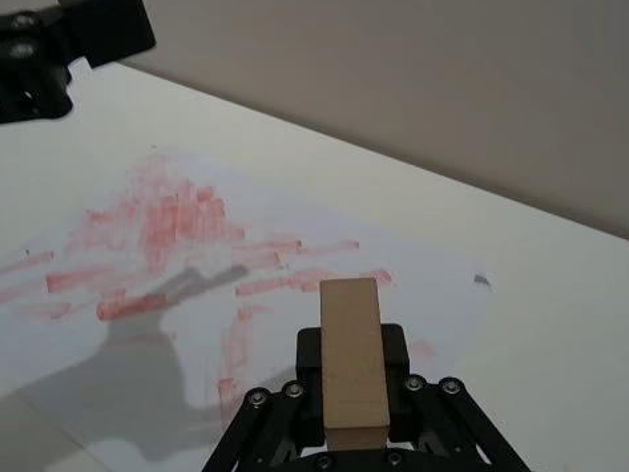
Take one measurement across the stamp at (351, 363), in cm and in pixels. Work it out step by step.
Physical size ≈ 1.8 cm
Edges: (321, 365), (384, 362)
Apparent size = sqrt((384 - 321)^2 + (365 - 362)^2) = 63 px
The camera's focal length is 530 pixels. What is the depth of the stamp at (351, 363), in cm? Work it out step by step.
Depth = focal length * physical size / apparent size = 530 * 1.8 / 63 = 15.1 cm
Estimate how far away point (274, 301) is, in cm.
32.5
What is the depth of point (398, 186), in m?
0.399
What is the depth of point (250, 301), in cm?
32.5
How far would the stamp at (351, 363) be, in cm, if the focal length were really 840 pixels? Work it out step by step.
Depth = focal length * physical size / apparent size = 840 * 1.8 / 63 = 24.0 cm
